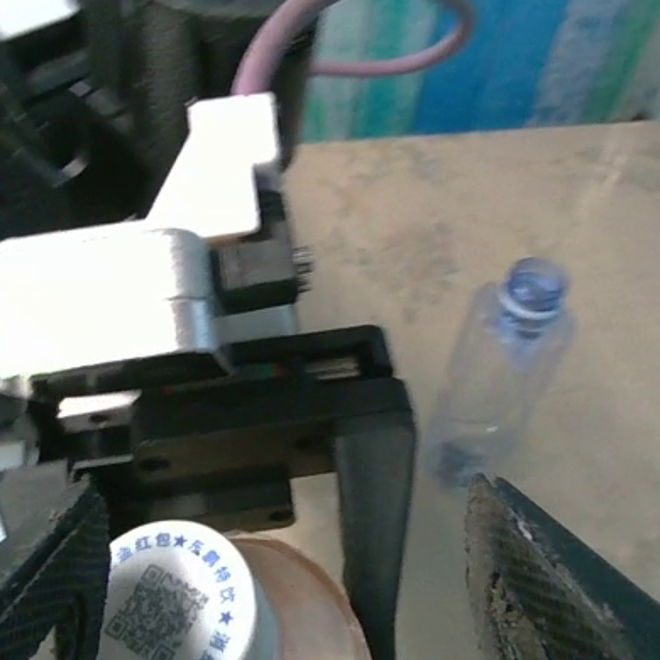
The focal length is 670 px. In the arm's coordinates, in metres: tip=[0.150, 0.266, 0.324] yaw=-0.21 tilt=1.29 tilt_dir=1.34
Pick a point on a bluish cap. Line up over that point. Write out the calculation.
Bluish cap: at (532, 286)
Where the gripper would land: (270, 636)
Error right in the picture ≈ 0.137 m
Error up in the picture ≈ 0.204 m
Picture right, in the arm's axes = (cos(yaw), sin(yaw)) = (cos(-0.21), sin(-0.21)) = (0.978, -0.208)
Picture up, in the arm's axes = (-sin(yaw), cos(yaw)) = (0.208, 0.978)
Move = error right × picture right + error up × picture up = 0.137 × (0.978, -0.208) + 0.204 × (0.208, 0.978) = (0.176, 0.171) m
Target = tip + move = (0.150, 0.266) + (0.176, 0.171) = (0.326, 0.437) m
Length of the move = √(0.176² + 0.171²) = 0.245 m
Lined up before the move (within 0.02 m)? 0.245 ≥ 0.02, so no
